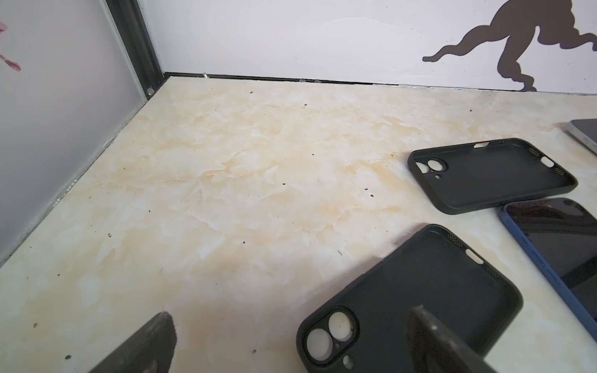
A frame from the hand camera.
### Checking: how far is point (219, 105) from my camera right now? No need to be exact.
338 mm

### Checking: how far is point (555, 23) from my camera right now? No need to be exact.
372 mm

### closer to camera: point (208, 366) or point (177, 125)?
point (208, 366)

